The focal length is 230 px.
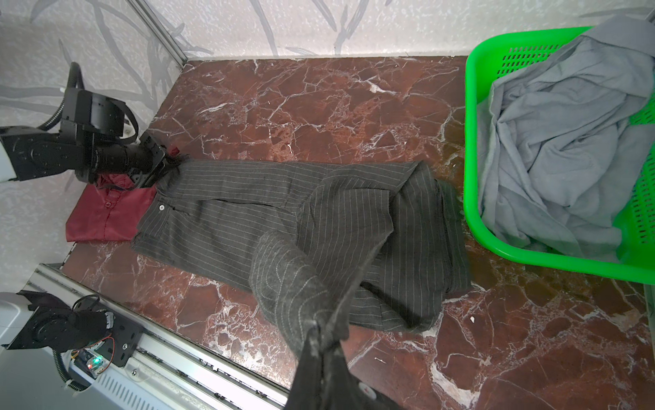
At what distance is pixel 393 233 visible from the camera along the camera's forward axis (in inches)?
15.44

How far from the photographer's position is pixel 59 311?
0.390m

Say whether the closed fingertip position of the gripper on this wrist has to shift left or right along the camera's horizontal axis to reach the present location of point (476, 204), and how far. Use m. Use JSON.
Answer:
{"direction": "right", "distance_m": 0.215}

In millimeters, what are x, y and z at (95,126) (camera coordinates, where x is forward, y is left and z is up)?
(379, 368, 124)

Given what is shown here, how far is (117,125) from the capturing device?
399 mm

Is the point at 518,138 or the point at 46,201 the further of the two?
the point at 46,201

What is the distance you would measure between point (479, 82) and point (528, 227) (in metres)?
0.270

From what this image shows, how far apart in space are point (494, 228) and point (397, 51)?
473mm

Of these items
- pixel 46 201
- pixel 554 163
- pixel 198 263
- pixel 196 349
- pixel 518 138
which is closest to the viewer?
pixel 554 163

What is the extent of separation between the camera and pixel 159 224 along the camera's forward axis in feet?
1.735

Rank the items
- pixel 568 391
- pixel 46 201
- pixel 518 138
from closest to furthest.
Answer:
pixel 568 391 < pixel 518 138 < pixel 46 201

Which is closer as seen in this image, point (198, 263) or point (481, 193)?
point (481, 193)

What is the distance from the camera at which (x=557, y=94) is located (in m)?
0.387

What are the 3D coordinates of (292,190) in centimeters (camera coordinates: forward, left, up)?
(48.2, 5.5, 3.1)

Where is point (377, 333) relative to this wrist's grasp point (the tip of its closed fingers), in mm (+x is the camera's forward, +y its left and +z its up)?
(274, -94, -140)

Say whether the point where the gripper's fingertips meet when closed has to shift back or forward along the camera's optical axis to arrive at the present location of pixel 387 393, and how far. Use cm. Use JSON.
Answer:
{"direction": "forward", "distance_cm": 24.3}

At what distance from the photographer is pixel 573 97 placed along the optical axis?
379 millimetres

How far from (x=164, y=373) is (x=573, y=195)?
0.718 m

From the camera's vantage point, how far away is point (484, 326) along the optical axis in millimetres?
340

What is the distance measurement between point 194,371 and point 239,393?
0.319ft

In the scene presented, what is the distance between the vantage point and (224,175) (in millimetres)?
533

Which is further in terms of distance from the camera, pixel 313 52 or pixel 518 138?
pixel 313 52

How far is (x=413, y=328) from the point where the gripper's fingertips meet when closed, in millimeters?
317

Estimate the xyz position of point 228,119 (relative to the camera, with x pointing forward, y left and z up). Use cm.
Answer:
(64.1, 25.4, 22.6)

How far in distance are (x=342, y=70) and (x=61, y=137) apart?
0.577m

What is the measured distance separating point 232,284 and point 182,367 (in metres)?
0.159

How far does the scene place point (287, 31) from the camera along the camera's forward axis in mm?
651
